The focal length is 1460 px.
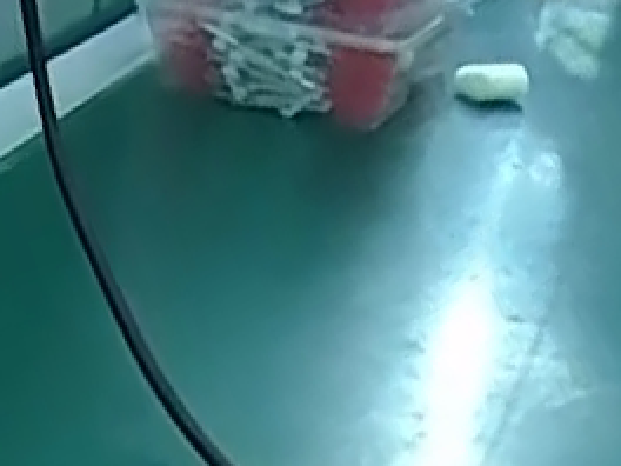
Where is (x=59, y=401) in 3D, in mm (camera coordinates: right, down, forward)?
(-84, 56, 496)

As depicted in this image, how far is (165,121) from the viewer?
2.735 feet

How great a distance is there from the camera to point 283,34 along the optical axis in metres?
0.83

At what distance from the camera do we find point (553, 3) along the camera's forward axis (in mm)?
1456

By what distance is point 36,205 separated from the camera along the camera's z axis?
64.6 cm

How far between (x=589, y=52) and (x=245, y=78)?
0.74 meters

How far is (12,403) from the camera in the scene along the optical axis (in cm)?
49.3

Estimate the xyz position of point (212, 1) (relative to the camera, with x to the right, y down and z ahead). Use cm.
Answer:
(-5.6, -13.3, 83.6)

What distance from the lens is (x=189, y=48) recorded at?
33.75 inches

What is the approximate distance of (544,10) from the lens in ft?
4.73

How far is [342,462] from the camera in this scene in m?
0.97

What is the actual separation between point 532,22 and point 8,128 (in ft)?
2.51

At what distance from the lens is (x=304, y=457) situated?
0.94 m

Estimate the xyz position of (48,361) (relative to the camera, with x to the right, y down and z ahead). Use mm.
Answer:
(-91, 44, 516)

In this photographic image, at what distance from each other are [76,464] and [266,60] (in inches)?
15.82
